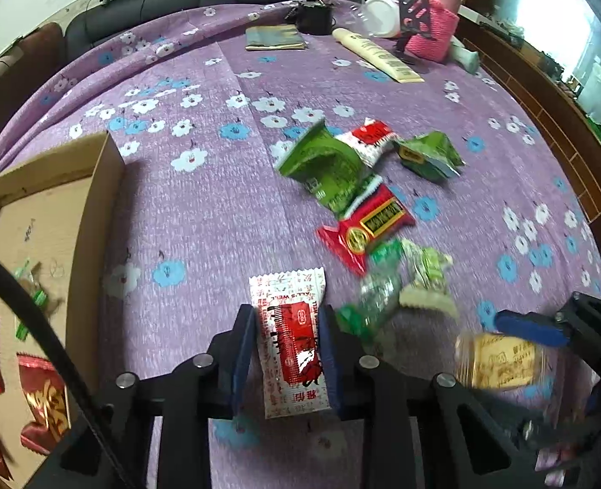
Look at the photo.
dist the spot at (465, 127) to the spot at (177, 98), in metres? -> Straight line: 0.294 metres.
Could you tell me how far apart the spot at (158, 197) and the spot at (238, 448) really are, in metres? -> It comes to 0.156 metres.
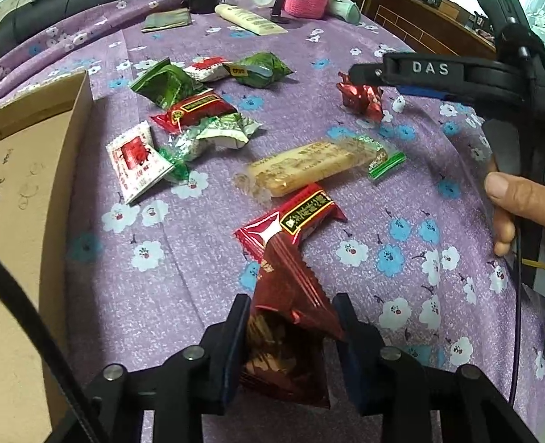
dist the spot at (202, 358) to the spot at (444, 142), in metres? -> Straight line: 0.279 metres.
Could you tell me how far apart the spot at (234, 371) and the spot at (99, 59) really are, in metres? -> It comes to 0.391 metres.
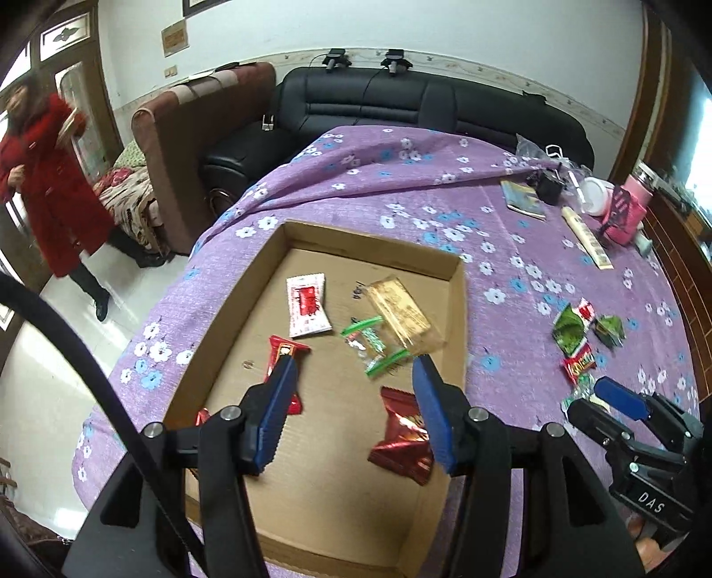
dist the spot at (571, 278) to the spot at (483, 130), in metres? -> Straight line: 1.167 metres.
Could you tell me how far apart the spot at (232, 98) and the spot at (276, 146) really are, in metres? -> It comes to 0.391 metres.
